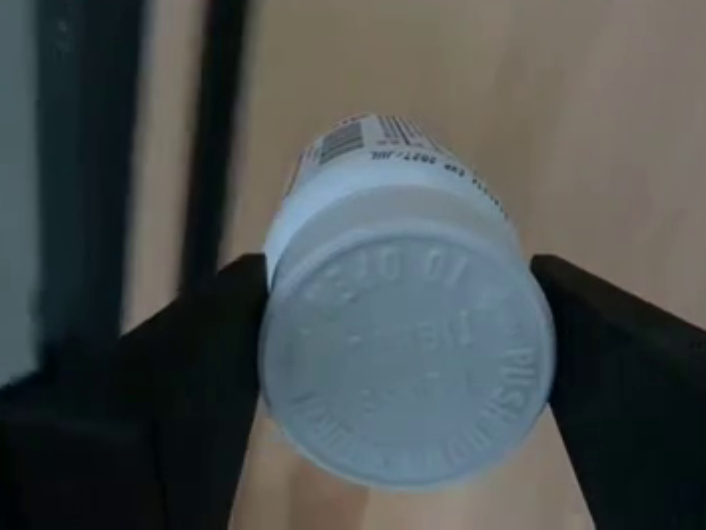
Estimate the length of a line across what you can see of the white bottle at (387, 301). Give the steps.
Physical span ≈ 3.9 cm
Edge pixels: (270, 297), (547, 308)
Span in pixels = √((547 − 270)² + (308 − 297)²) = 277 px
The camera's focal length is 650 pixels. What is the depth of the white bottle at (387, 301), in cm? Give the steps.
Depth = focal length × physical span / span in pixels = 650 × 3.9 / 277 = 9.2 cm
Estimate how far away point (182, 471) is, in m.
0.064
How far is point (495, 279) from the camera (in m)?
0.089
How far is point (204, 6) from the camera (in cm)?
21.1
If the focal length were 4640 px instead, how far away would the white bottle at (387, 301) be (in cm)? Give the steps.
Depth = focal length × physical span / span in pixels = 4640 × 3.9 / 277 = 65.3 cm
